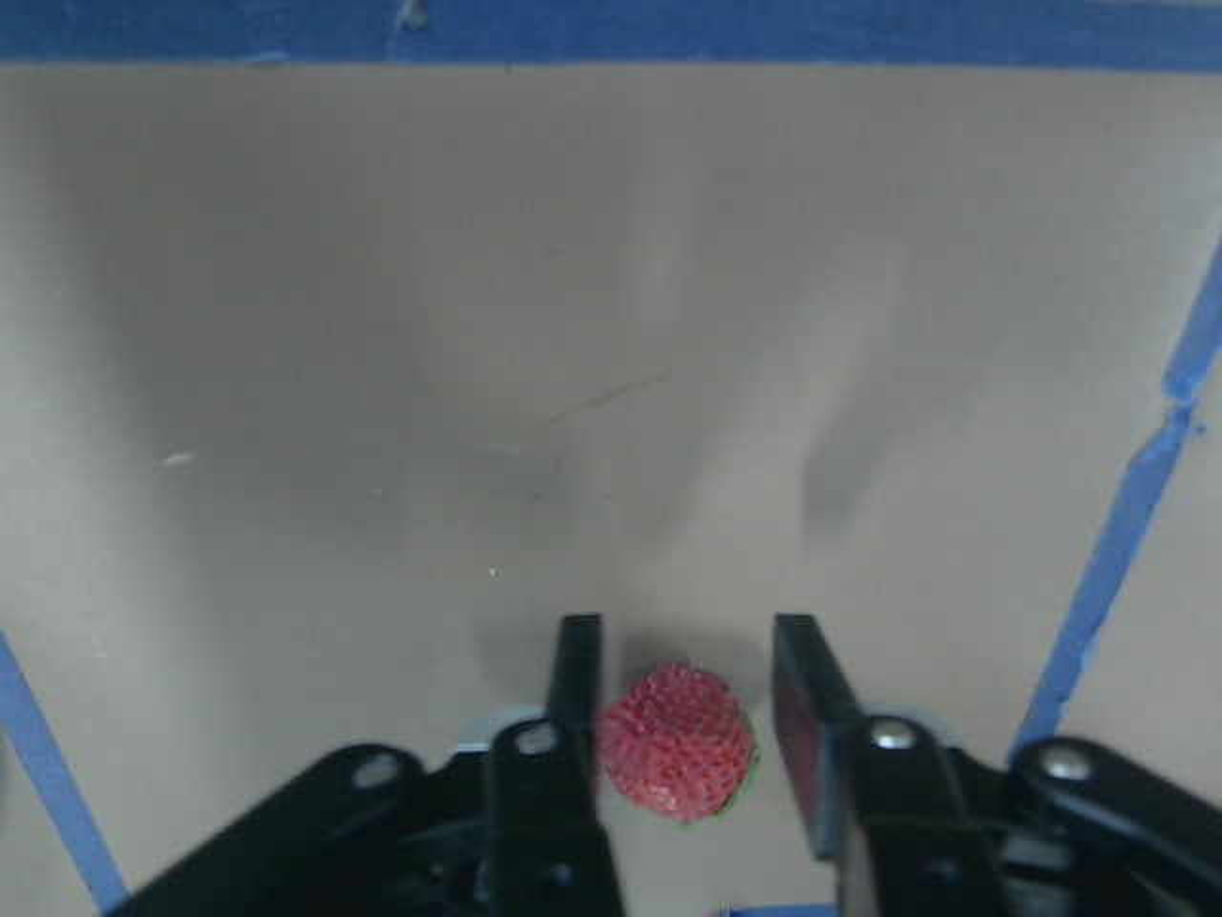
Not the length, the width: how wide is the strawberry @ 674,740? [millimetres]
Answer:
Around 30 millimetres across.
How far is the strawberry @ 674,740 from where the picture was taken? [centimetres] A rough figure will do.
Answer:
Roughly 17 centimetres from the viewpoint.
